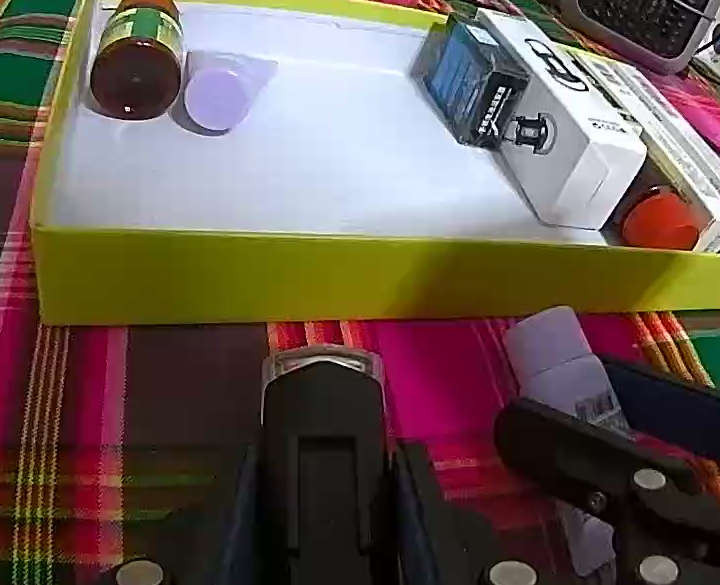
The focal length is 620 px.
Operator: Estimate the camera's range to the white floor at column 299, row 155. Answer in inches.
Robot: 8.3
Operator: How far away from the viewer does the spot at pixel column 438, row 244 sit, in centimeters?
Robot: 15.2
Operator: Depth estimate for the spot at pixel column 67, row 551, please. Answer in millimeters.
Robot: 108
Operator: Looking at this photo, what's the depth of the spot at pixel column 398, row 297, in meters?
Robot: 0.165
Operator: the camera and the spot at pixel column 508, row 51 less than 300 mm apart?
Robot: Yes.
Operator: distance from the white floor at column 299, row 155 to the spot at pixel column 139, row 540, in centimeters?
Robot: 14.0
